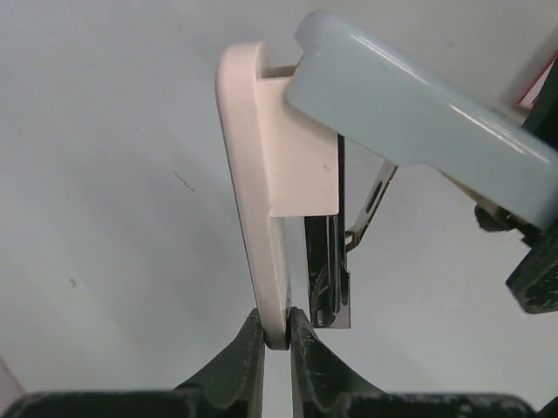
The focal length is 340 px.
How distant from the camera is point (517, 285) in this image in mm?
96

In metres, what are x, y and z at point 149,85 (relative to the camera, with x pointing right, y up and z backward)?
(-0.108, 0.102, -0.278)

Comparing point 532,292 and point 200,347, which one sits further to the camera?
point 200,347

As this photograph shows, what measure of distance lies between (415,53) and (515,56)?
0.07 metres

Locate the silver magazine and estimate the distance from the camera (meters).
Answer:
(330,279), 0.122 meters

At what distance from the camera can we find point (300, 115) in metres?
0.08

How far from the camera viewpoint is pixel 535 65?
0.23m

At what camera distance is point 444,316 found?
264 millimetres

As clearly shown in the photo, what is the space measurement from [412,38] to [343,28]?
21.3cm

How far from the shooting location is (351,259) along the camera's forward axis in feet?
0.88

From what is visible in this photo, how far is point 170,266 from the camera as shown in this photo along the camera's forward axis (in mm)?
290

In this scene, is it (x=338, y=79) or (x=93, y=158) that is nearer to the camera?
(x=338, y=79)

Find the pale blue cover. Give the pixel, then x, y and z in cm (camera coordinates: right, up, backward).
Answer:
[410,113], at (2.8, 2.2, -7.6)

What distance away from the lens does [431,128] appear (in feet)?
0.25

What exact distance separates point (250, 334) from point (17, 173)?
30.9cm

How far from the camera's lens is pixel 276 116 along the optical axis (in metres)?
0.08

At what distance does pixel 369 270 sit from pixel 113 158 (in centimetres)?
23.0

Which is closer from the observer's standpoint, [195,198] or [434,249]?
[434,249]

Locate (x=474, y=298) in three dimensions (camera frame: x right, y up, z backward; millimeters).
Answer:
(147, -66, -259)
